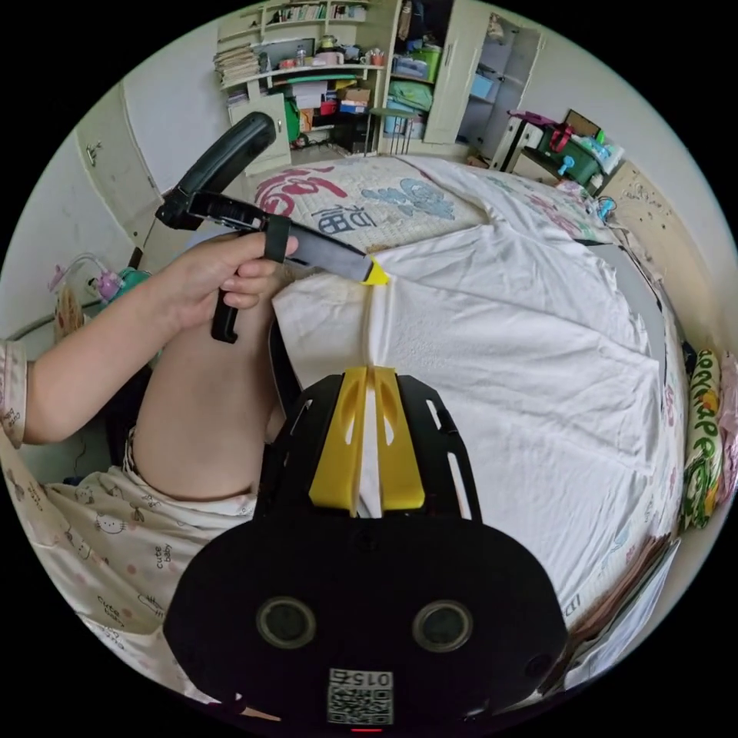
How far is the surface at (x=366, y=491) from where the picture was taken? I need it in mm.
162 mm
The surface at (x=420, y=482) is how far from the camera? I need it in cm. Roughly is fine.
6 cm
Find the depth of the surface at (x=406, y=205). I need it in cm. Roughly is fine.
32 cm
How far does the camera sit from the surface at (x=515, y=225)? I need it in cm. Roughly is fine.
31 cm
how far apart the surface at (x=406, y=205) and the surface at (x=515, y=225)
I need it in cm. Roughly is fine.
22 cm
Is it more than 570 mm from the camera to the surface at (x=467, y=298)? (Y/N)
N
